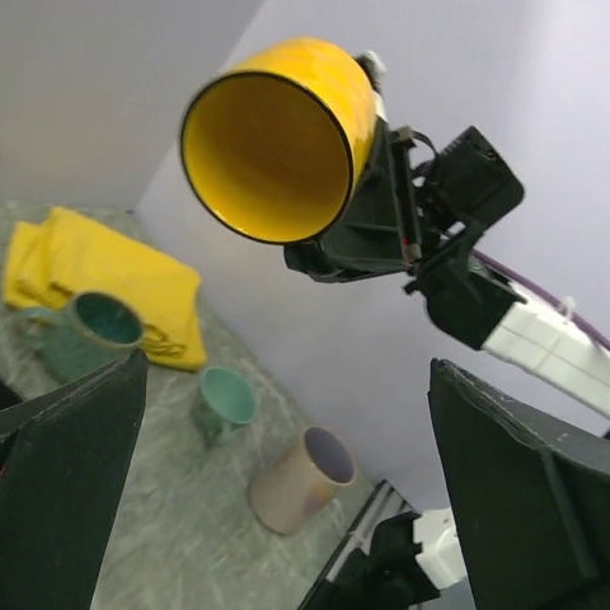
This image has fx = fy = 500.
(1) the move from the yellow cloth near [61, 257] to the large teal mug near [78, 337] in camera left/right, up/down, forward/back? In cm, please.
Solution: 8.9 centimetres to the right, 10.2 centimetres down, 14.4 centimetres back
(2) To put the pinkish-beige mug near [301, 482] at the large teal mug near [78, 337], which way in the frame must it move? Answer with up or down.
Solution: up
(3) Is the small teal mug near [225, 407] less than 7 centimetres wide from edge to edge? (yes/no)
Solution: no
